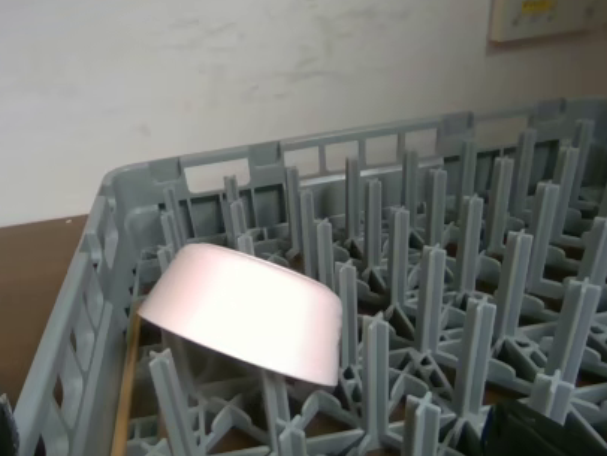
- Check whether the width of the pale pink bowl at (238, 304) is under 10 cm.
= Yep
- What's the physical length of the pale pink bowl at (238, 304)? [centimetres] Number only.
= 9.9
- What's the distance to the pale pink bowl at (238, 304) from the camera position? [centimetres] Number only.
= 23.6
